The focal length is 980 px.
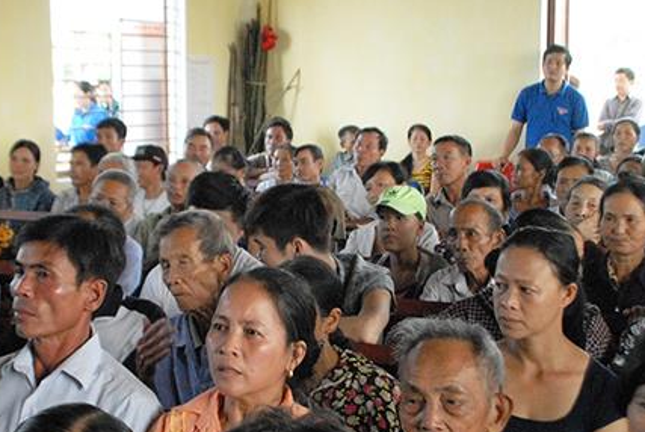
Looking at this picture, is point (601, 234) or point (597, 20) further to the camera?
point (597, 20)

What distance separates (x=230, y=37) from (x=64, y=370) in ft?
27.3

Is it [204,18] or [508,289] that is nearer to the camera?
[508,289]

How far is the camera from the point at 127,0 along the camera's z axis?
9.06 meters

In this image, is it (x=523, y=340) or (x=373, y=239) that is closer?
(x=523, y=340)

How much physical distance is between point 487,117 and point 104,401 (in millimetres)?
7665

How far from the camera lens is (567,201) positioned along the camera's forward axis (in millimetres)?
4459

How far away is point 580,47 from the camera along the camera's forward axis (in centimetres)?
1037

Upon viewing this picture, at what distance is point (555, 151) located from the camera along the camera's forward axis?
7.12 meters

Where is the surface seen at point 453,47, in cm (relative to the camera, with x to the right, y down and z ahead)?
(124, -159, 951)

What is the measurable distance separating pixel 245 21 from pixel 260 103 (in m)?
0.87

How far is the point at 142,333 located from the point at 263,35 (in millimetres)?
7598

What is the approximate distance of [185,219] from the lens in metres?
2.80

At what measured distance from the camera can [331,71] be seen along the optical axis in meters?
10.2

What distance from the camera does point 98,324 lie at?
2.96 m

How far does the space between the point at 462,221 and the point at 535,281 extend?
1123 mm

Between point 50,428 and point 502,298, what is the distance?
4.26 ft

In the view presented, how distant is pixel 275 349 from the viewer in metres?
2.01

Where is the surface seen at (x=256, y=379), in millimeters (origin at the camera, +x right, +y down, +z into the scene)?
(-135, 332, 1974)

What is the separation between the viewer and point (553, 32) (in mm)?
9063

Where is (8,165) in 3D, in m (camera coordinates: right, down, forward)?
(-2.48, -0.40, 7.60)

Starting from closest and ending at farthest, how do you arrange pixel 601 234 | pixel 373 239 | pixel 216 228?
pixel 216 228 < pixel 601 234 < pixel 373 239

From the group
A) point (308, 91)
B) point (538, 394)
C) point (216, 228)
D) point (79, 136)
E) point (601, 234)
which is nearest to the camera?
point (538, 394)
